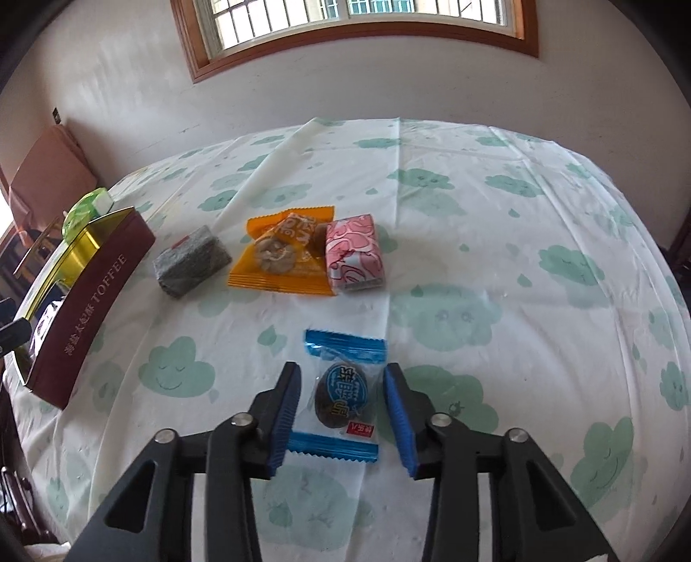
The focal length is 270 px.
Prompt: If you rotated this photo by 180 degrees, would the orange packet at (284, 260) be the lower of the two, compared with the blue packet at (337, 424)?
Response: yes

Prompt: Does the blue packet at (337, 424) miss out on being the more distant of it and the orange packet at (284, 260) from the lens?
Response: yes

Prompt: If an ultrasonic sensor beside the lens pinged both, which echo would return first: the blue packet at (337, 424) or the orange packet at (284, 260)?
Response: the blue packet

